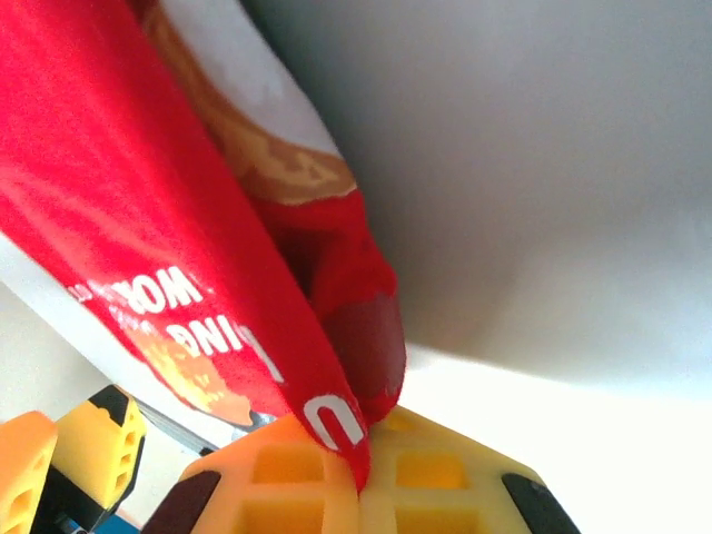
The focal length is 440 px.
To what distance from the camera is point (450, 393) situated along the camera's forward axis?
0.342 ft

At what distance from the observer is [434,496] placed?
0.191 ft

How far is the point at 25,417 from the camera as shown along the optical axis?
0.175 m

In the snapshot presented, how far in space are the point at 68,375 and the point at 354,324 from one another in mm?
672

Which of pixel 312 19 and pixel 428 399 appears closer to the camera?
pixel 312 19

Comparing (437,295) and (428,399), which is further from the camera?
(428,399)

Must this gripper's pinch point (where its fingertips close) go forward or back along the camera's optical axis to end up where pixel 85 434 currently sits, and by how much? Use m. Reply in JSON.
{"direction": "forward", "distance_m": 0.134}

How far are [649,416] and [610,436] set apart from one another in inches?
0.47

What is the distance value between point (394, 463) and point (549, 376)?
0.111ft

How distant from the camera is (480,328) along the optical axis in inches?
3.19

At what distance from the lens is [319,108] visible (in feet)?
0.216

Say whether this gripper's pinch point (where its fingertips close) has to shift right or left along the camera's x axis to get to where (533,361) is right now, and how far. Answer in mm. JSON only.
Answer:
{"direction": "right", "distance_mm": 31}

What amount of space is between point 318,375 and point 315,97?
0.040 metres

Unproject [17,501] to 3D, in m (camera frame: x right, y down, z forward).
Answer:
(-0.130, 0.091, 0.168)

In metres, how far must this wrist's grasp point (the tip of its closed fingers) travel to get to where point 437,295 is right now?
0.034

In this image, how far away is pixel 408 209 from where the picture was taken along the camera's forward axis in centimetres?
7.0

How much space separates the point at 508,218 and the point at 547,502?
3.8cm

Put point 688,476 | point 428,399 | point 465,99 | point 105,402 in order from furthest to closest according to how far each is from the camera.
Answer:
point 105,402 > point 428,399 > point 688,476 > point 465,99

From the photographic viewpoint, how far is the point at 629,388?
0.071 m

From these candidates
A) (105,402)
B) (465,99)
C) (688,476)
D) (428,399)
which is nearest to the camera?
(465,99)

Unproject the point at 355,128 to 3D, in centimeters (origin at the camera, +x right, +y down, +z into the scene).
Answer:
(0.0, -2.1, 6.5)

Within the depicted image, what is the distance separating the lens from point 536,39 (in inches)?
1.72

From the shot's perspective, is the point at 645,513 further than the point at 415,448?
Yes

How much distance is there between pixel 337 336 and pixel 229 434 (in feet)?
1.109

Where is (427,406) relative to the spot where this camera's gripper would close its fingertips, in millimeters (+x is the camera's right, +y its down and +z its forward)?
(18, 3, 22)

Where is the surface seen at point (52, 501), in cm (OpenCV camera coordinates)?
(-16.0, 12.4, 23.0)

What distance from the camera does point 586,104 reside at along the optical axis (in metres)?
0.045
